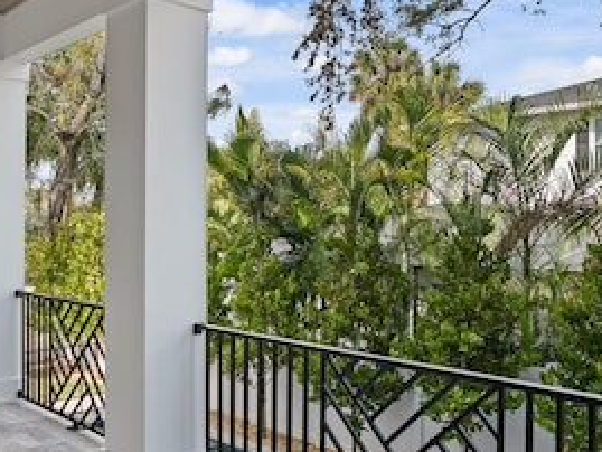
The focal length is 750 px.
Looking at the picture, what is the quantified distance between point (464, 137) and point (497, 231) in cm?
68

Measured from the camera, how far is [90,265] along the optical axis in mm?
7991

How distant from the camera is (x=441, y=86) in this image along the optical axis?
5714mm

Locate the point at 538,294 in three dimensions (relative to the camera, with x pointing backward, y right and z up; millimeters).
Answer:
(-4932, 1479, -430)

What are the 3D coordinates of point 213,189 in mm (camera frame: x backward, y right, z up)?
(-6379, -761, 319)

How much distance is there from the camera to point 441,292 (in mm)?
5001

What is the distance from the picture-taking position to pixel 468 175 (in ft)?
17.0

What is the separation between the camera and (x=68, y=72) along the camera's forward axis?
30.8ft

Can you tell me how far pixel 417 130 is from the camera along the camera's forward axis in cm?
524

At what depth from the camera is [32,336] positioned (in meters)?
5.41

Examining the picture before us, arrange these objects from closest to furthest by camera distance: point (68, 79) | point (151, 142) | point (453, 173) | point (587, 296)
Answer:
point (151, 142) → point (587, 296) → point (453, 173) → point (68, 79)

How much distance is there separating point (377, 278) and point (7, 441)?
267cm

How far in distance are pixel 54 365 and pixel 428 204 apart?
3.18m

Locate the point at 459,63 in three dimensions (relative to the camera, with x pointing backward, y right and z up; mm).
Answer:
(-5739, 1164, 1212)

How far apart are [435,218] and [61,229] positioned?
5.05 m

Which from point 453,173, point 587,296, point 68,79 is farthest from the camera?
point 68,79

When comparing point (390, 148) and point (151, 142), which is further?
point (390, 148)

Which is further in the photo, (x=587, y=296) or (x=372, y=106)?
(x=372, y=106)

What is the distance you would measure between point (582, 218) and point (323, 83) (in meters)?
1.81

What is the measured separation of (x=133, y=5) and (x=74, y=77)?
629cm

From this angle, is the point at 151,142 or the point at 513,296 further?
the point at 513,296

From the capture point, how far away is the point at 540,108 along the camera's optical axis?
505 cm

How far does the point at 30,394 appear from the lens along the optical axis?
539 cm
